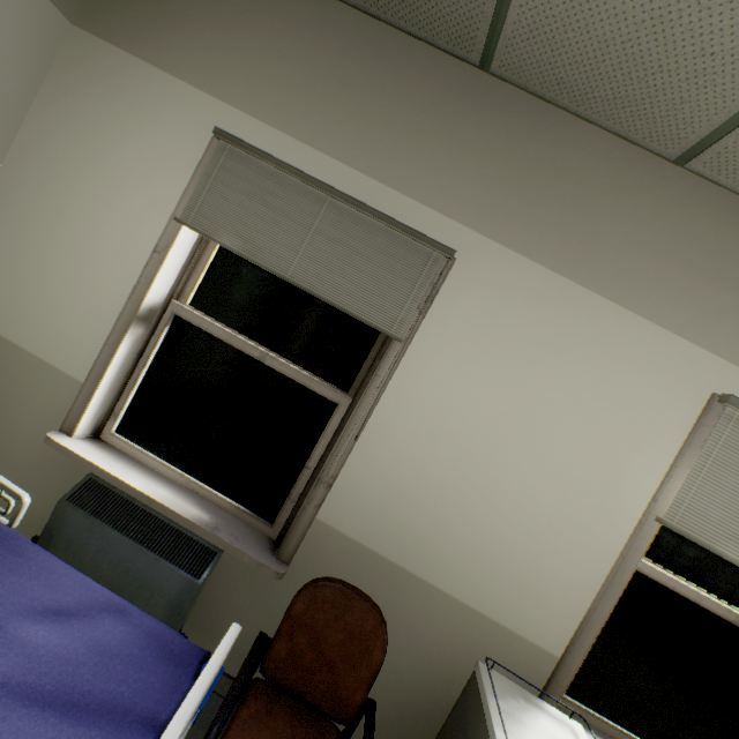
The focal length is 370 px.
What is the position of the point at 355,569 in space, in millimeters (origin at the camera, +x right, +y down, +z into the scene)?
(-71, 985, 1816)

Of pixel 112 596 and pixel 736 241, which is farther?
pixel 736 241

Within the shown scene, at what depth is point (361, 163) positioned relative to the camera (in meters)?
1.82

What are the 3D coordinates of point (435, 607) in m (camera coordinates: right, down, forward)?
(0.32, 1.16, 1.79)

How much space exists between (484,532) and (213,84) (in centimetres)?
260

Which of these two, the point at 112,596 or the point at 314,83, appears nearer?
the point at 112,596

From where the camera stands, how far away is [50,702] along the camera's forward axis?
975 millimetres

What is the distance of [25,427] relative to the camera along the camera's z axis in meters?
1.92

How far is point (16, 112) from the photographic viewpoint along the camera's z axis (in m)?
1.89

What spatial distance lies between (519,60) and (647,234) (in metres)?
0.98

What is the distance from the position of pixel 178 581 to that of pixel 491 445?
161cm

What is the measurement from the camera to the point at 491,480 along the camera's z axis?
5.83 feet

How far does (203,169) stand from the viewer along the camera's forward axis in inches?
72.8

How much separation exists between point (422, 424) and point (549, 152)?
1.44m

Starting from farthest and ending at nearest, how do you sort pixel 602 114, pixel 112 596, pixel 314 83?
1. pixel 314 83
2. pixel 602 114
3. pixel 112 596

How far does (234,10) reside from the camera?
187 cm

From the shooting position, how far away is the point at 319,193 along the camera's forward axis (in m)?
1.79

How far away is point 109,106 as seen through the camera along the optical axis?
1.90 meters

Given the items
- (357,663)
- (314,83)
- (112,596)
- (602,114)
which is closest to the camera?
(112,596)

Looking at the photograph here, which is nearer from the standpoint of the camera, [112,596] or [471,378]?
[112,596]

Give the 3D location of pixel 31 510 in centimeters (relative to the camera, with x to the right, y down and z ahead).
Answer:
(-175, 73, 192)

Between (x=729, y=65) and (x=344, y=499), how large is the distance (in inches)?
87.7

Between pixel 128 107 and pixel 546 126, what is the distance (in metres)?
2.10
